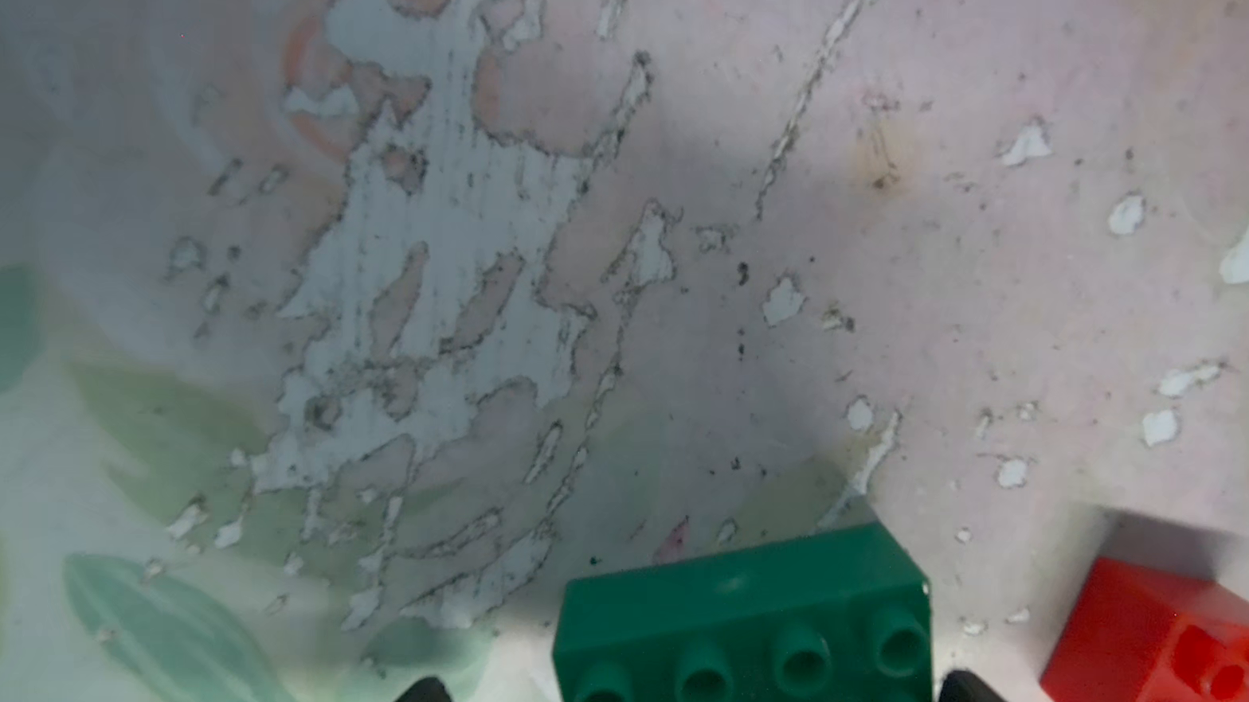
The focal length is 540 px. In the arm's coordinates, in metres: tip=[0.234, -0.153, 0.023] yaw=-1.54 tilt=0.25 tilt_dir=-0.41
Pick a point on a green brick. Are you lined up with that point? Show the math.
Green brick: pixel (745, 650)
Where the gripper would land: (694, 680)
Error right in the picture ≈ 0.007 m
Error up in the picture ≈ 0.011 m
Picture right, in the arm's axes = (cos(yaw), sin(yaw)) = (cos(-1.54), sin(-1.54)) = (0.031, -1.000)
Picture up, in the arm's axes = (-sin(yaw), cos(yaw)) = (1.000, 0.031)
Move = error right × picture right + error up × picture up = 0.007 × (0.031, -1.000) + 0.011 × (1.000, 0.031) = (0.011, -0.007) m
Goal = tip + move = (0.234, -0.153) + (0.011, -0.007) = (0.245, -0.160) m
Length of the move = √(0.011² + (-0.007)²) = 0.013 m
Lined up (within 0.02 m)? 0.013 < 0.02, so yes
